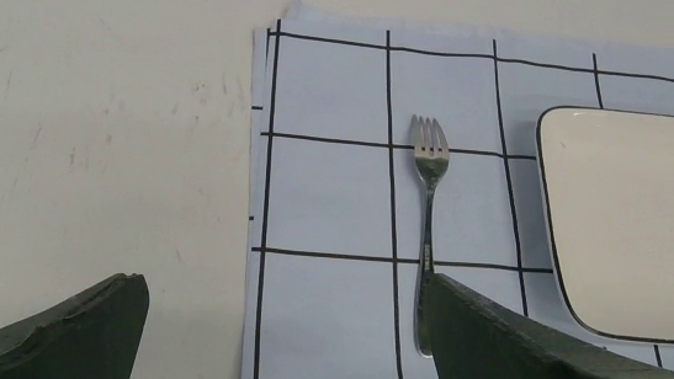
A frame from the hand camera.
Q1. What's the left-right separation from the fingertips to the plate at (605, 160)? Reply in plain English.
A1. In the left-right direction, the plate at (605, 160) is displaced from the claw by 22.0 cm right.

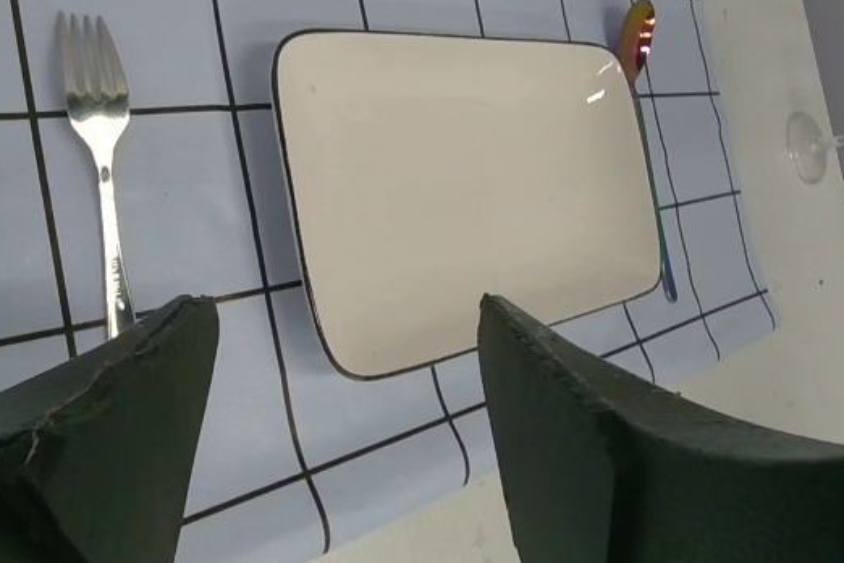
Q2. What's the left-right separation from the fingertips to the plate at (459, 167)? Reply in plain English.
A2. In the left-right direction, the plate at (459, 167) is displaced from the claw by 6.0 cm right.

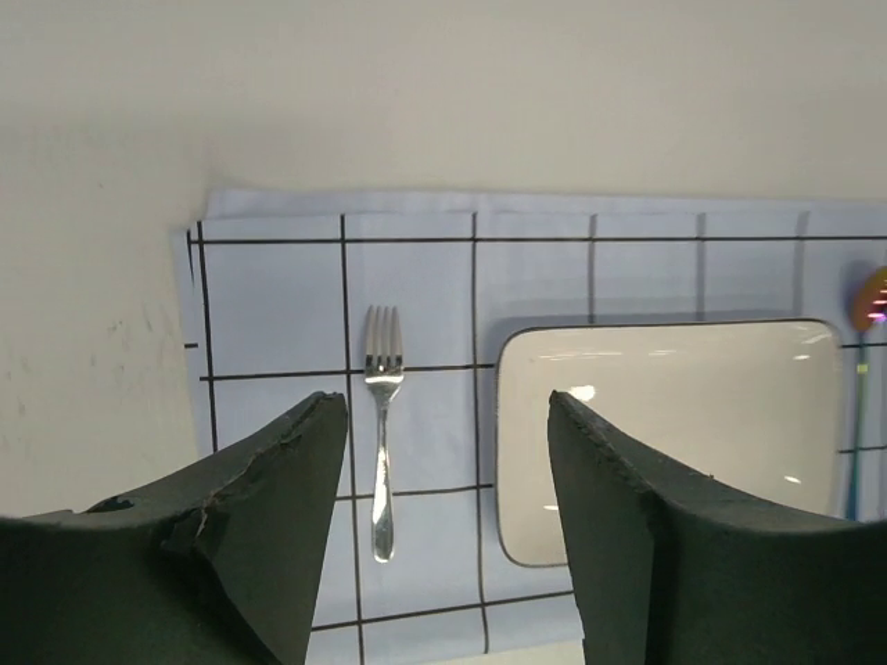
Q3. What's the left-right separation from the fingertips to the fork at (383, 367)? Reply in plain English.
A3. In the left-right direction, the fork at (383, 367) is displaced from the claw by 4.1 cm left.

